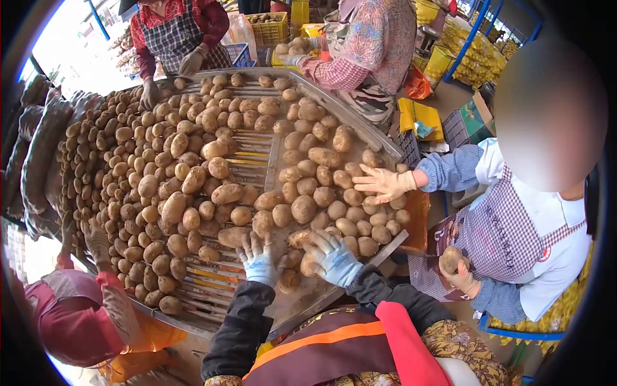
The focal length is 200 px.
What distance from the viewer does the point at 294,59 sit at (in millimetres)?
566

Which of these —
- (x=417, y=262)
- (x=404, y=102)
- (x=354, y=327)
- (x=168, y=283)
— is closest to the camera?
(x=354, y=327)

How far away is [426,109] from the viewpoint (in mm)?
1213

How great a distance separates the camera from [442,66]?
1.24 metres

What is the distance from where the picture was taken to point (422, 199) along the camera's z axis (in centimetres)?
65.8

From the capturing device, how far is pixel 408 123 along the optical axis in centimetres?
123.3

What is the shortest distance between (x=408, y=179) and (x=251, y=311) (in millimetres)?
524

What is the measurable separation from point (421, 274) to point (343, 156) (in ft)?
2.13

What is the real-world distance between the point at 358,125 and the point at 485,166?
0.44 m

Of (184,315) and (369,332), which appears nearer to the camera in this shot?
(369,332)

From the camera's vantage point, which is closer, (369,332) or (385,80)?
(369,332)

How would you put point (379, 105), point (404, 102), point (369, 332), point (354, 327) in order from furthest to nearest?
point (404, 102) → point (379, 105) → point (354, 327) → point (369, 332)

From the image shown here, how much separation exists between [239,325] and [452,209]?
59.79 inches

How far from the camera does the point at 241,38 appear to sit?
1.35m

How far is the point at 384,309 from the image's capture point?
0.861 ft

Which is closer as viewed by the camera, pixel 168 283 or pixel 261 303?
pixel 261 303

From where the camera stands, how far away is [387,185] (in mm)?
530

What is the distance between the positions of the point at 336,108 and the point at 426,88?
1558 mm

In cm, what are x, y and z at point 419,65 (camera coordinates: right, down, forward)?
(138.1, -145.3, 161.2)

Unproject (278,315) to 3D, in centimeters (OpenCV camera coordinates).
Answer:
(-6.0, 35.6, 48.0)

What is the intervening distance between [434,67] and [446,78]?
0.77m

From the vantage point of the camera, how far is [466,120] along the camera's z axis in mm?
912

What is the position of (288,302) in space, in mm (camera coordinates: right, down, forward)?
(-34, 315, 495)
